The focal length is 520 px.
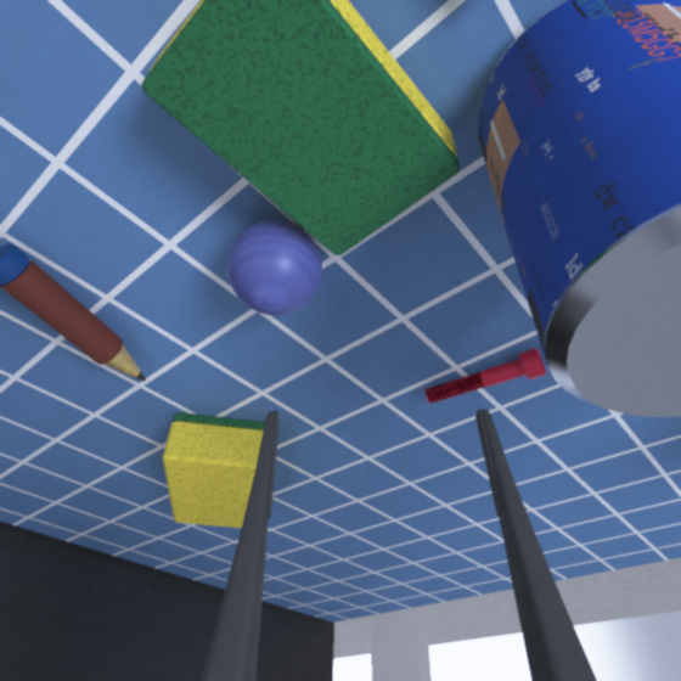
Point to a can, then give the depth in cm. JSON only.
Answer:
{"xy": [596, 193], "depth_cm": 10.9}

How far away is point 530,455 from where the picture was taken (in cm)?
37.6

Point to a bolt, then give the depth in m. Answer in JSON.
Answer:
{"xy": [490, 376], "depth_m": 0.288}

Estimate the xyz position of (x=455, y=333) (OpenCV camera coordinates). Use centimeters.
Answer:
(6.2, -0.4, 27.8)

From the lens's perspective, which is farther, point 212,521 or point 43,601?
point 43,601

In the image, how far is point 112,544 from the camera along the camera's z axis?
0.534m

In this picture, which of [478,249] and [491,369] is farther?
[491,369]

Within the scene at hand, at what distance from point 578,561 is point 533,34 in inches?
21.23

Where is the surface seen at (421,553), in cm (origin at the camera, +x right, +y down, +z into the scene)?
(8.4, 22.1, 53.7)

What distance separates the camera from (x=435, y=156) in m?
0.172

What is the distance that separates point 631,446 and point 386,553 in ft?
0.912

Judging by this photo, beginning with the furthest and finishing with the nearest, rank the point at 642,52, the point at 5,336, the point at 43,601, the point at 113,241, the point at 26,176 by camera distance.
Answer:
the point at 43,601, the point at 5,336, the point at 113,241, the point at 26,176, the point at 642,52

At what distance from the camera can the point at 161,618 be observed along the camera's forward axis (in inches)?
22.85

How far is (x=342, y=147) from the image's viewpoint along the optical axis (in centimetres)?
17.1

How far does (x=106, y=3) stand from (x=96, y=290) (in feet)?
0.440

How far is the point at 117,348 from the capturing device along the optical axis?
0.901 feet

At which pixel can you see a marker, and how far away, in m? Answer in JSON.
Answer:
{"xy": [62, 311], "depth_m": 0.249}

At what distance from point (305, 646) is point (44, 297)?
659 millimetres

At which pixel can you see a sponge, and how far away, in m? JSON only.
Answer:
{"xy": [305, 112], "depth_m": 0.162}

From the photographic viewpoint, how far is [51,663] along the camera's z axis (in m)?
0.484

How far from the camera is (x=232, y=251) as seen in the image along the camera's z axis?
0.682ft

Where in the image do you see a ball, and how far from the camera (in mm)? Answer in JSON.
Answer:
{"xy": [274, 268], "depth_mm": 199}
